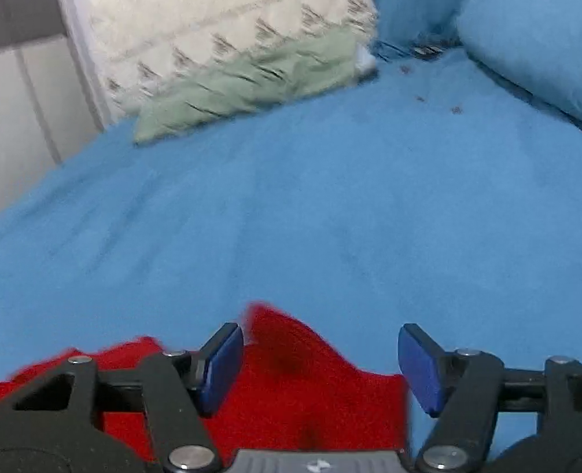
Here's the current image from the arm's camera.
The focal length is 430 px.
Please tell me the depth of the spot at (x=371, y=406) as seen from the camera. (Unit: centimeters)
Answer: roughly 17.1 cm
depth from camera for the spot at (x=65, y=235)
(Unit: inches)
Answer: roughly 24.0 in
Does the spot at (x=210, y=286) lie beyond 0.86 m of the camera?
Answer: nope
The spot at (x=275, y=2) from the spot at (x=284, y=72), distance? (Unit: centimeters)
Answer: roughly 41.9 cm
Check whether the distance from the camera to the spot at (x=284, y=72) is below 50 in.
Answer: yep
